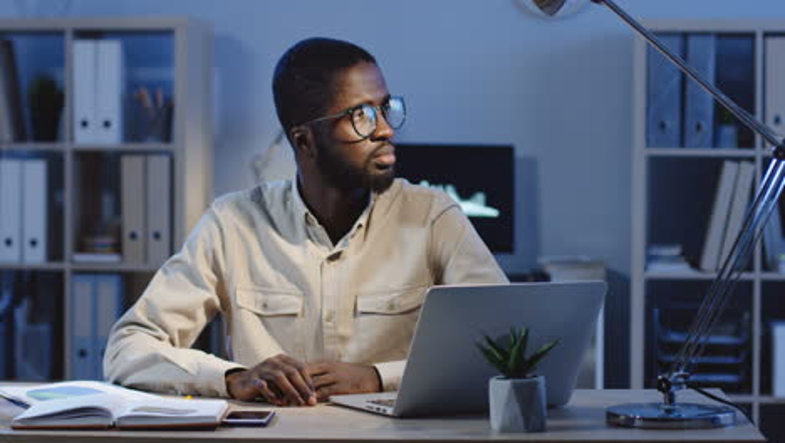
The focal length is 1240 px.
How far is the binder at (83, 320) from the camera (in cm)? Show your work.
Edges: (89, 273), (85, 379)
Real size ~ 36.1 cm
Size in pixels = sqrt((89 - 85)**2 + (379 - 273)**2) = 106 px
Distance = focal length * real size / size in pixels = 1240 * 36.1 / 106 = 422.3 cm
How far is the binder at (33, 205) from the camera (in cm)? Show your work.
Edges: (35, 159), (35, 263)
Real size ~ 35.5 cm
Size in pixels = 263 - 159 = 104 px
Distance = focal length * real size / size in pixels = 1240 * 35.5 / 104 = 423.3 cm
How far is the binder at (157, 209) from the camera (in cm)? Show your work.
Edges: (158, 154), (158, 263)
Real size ~ 36.8 cm
Size in pixels = 263 - 154 = 109 px
Distance = focal length * real size / size in pixels = 1240 * 36.8 / 109 = 418.6 cm
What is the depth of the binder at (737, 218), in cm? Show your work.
Edges: (745, 160), (723, 262)
Real size ~ 33.7 cm
Size in pixels = sqrt((745 - 723)**2 + (262 - 160)**2) = 104 px
Distance = focal length * real size / size in pixels = 1240 * 33.7 / 104 = 401.8 cm
